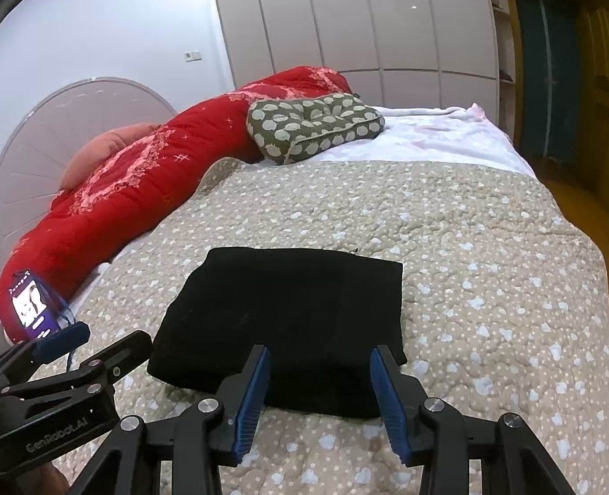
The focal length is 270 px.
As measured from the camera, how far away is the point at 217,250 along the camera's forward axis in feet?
0.995

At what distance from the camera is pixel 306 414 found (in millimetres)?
184

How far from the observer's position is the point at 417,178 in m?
0.472

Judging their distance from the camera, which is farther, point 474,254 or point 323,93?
point 323,93

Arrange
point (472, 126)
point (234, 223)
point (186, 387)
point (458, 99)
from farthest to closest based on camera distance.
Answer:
1. point (458, 99)
2. point (472, 126)
3. point (234, 223)
4. point (186, 387)

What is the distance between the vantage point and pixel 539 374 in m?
0.149

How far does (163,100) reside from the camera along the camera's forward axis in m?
1.460

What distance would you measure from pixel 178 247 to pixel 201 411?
16.58 inches

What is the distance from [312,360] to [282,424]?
65 mm

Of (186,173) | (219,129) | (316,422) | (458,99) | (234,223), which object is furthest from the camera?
(458,99)

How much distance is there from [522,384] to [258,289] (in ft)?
0.820

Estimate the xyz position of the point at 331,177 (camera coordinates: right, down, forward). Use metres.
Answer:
(0.052, -0.138, 0.528)

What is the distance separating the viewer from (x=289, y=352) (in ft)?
0.606

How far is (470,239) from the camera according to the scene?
1.019ft

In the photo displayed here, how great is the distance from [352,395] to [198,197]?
1.857ft

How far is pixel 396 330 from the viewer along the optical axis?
18.7cm

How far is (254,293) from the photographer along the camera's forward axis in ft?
0.789

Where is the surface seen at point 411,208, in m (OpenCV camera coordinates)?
(0.159, -0.062, 0.388)

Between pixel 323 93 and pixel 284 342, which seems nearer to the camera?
pixel 284 342

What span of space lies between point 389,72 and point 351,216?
5.915ft

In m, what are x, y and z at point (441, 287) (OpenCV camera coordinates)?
(0.143, 0.038, 0.259)

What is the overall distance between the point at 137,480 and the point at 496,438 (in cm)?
9.9
